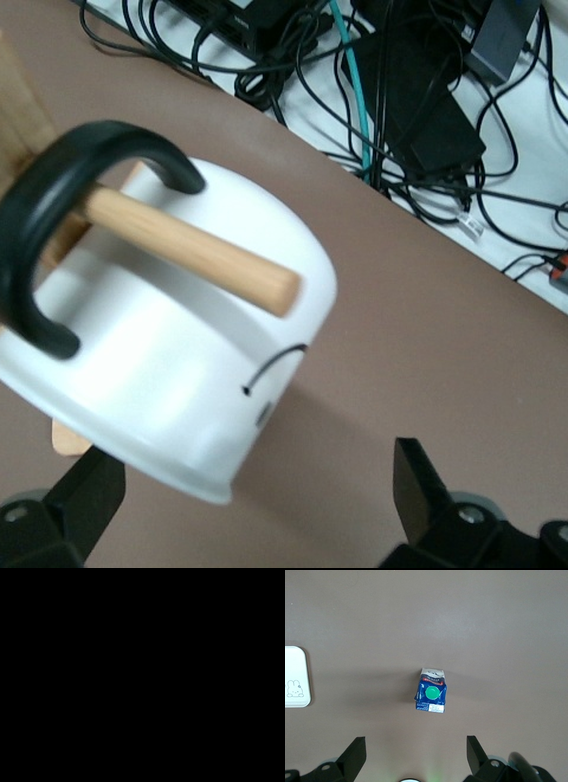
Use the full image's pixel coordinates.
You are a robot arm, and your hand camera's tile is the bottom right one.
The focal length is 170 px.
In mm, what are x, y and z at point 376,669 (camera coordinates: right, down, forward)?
(-181, -25, 610)

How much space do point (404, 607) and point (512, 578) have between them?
0.370 metres

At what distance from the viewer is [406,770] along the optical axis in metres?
0.685

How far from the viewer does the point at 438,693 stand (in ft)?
1.360

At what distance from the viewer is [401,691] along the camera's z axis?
0.626 m

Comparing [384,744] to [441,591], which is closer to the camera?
[441,591]

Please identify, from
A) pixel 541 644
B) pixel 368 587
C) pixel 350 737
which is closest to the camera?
pixel 368 587

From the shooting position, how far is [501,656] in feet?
1.982

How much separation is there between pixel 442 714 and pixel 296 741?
0.573m

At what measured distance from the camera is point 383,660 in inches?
23.78

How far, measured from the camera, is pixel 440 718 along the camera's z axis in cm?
64.6

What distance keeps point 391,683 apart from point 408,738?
22.5 centimetres

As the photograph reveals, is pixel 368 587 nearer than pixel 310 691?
Yes

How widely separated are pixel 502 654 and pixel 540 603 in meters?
0.207

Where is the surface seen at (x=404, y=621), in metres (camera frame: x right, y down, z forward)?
(-0.079, -0.188, 0.580)

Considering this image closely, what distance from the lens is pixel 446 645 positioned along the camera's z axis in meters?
0.596

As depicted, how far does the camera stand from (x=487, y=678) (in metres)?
0.619
